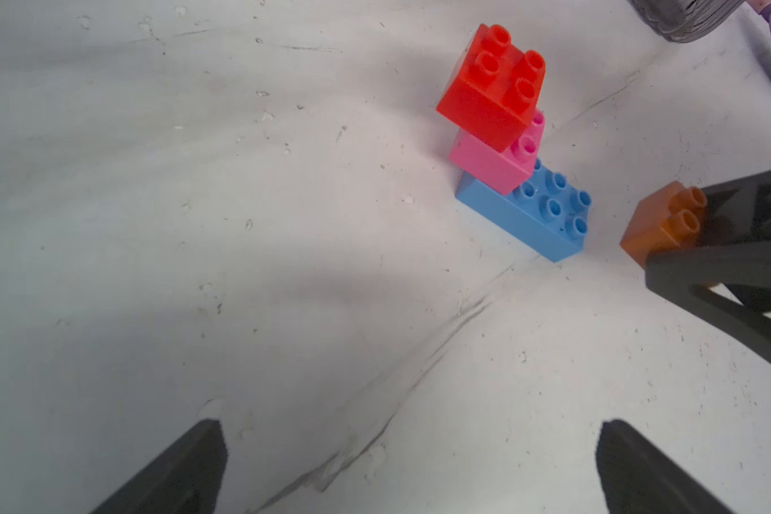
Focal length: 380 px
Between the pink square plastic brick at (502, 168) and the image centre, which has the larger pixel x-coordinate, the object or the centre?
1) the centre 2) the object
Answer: 2
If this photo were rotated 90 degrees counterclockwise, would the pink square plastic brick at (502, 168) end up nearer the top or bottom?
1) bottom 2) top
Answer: 2
